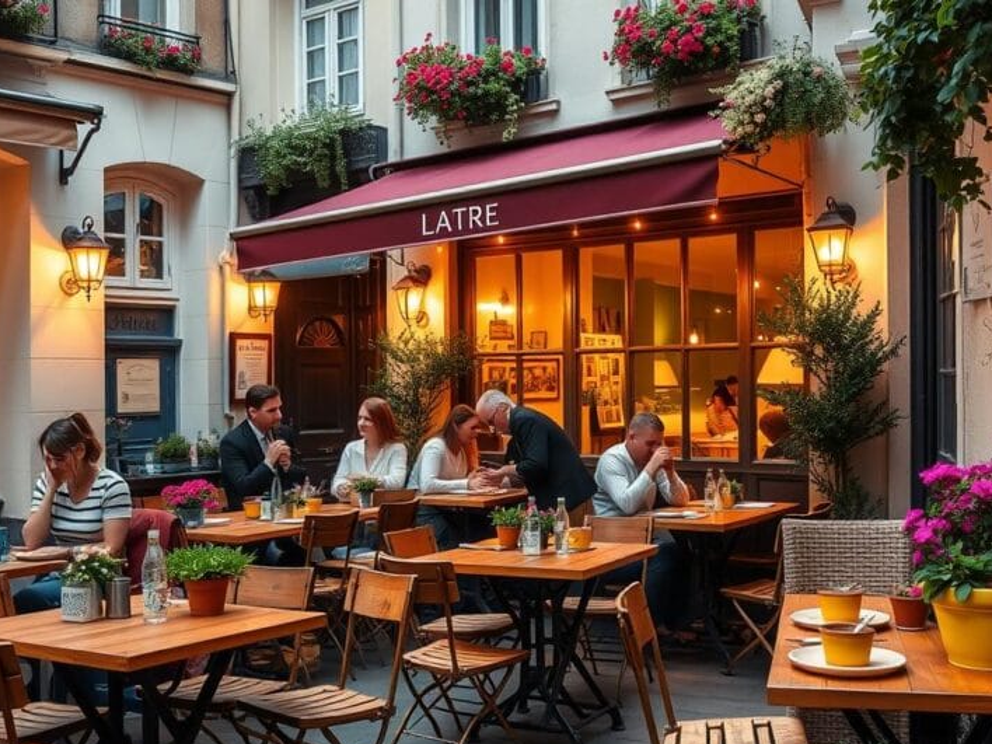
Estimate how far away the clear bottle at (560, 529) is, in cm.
648.0
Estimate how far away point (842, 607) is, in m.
3.963
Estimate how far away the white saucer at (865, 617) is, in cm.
415.2
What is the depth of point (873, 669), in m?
3.502
